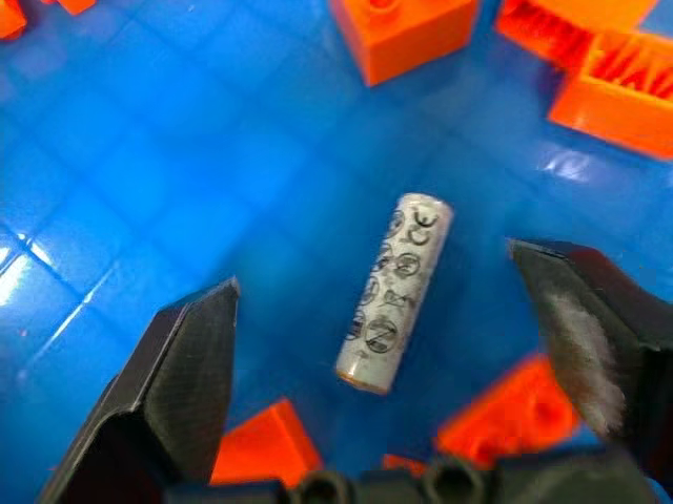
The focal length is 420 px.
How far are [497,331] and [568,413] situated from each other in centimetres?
2.4

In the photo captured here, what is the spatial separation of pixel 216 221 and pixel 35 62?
0.09 m

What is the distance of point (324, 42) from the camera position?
131 mm

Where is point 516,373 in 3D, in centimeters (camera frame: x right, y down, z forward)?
(4.5, 3.0, 10.0)

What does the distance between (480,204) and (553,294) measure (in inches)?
1.56

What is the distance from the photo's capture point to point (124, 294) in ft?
0.39

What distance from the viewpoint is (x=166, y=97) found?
0.13 meters

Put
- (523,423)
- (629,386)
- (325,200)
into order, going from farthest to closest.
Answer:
(325,200) → (523,423) → (629,386)

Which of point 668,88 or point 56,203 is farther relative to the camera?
point 56,203

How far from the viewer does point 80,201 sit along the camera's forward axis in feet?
0.41

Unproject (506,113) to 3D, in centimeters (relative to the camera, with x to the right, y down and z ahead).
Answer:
(5.1, -4.0, 12.0)

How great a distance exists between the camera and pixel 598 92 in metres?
0.10

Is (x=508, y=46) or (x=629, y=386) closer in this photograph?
(x=629, y=386)

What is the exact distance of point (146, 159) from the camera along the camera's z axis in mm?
127

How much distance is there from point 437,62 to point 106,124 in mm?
105

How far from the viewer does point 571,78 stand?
105 millimetres

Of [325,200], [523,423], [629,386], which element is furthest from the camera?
[325,200]

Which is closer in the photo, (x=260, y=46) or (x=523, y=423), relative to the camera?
(x=523, y=423)

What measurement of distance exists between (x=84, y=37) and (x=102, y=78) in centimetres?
1.8

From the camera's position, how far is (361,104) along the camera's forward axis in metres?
0.13

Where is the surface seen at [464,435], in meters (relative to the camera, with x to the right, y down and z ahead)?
(0.031, 0.043, 0.096)

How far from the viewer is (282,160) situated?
0.12 meters

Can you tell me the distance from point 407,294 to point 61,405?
99 millimetres
